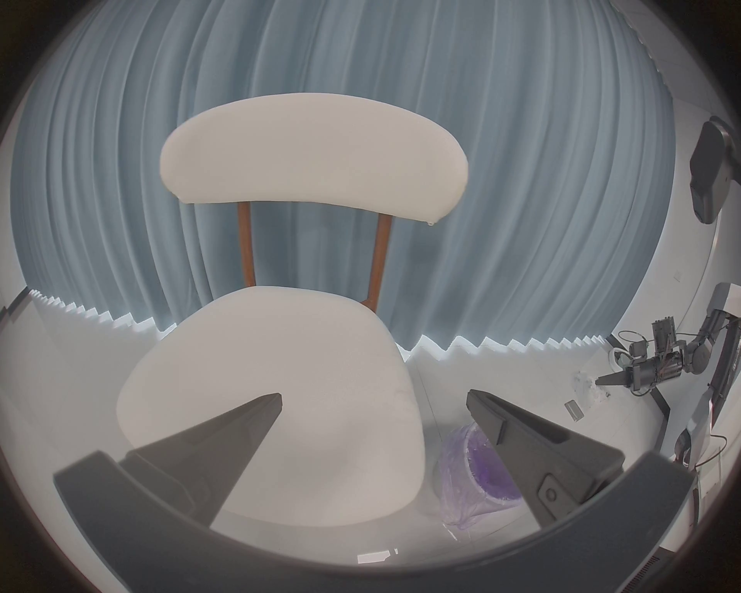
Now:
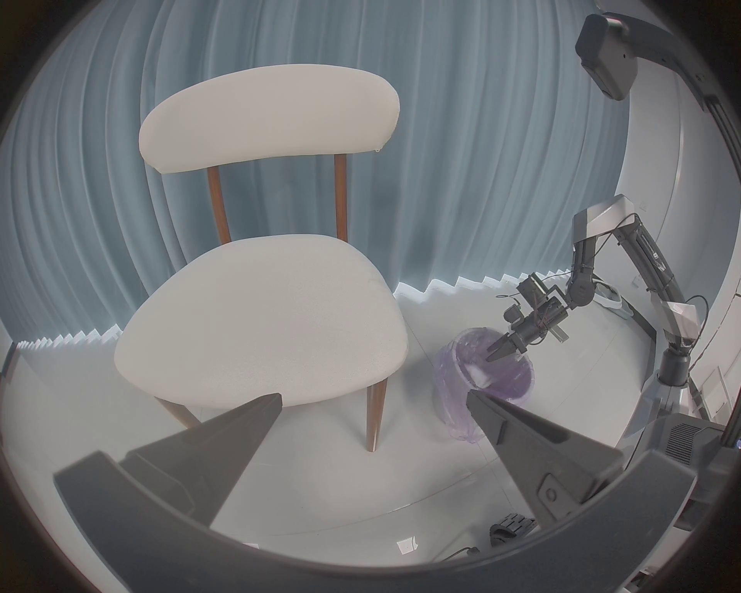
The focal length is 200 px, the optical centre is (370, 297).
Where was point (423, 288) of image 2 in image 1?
[445, 346]
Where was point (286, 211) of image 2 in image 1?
[318, 252]
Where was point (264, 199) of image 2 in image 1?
[298, 234]
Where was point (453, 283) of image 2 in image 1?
[478, 343]
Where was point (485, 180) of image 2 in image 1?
[530, 245]
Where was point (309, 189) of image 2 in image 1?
[346, 231]
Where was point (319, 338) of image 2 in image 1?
[332, 469]
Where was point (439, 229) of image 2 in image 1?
[475, 291]
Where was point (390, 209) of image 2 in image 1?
[428, 265]
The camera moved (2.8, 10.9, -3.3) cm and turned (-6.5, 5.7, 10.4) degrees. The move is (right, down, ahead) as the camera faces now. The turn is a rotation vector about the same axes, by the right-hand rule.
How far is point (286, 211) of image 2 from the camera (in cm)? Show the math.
Match in image 1: (318, 252)
Lens distortion: too large to triangulate
Depth ≈ 57.2 cm
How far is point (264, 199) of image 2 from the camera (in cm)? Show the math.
Match in image 1: (298, 234)
Lens distortion: too large to triangulate
Depth ≈ 56.9 cm
